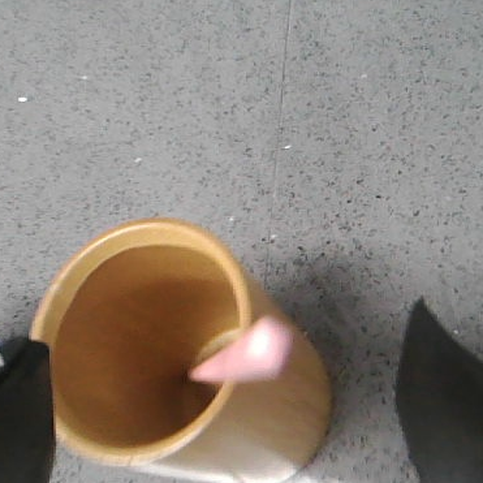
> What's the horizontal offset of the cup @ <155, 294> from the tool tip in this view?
Left: 0.026 metres
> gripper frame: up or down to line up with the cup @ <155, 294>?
Down
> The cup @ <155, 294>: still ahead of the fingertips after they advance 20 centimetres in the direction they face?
No
